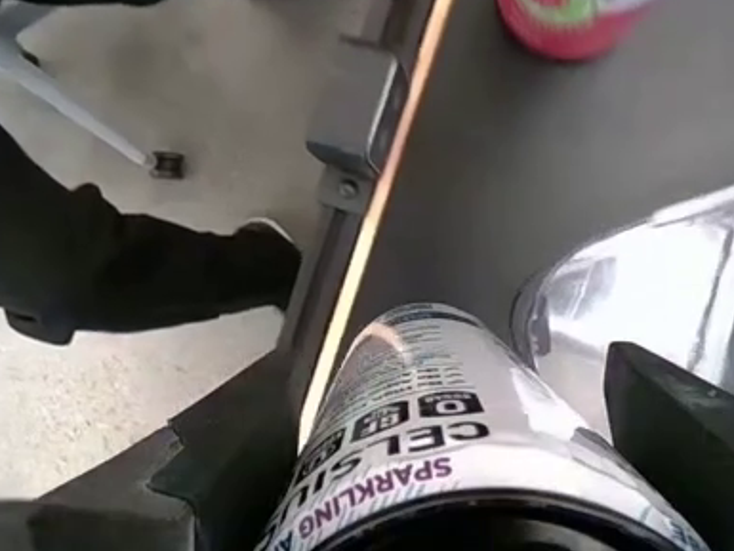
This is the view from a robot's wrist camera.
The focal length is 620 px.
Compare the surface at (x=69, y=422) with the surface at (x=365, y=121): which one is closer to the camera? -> surface at (x=365, y=121)
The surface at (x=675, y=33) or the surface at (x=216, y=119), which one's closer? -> surface at (x=675, y=33)
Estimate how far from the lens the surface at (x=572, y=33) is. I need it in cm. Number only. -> 24.0
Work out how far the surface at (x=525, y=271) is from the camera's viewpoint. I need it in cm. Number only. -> 28.1
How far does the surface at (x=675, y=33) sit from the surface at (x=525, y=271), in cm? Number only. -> 12.7
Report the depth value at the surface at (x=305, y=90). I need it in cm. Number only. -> 100.3
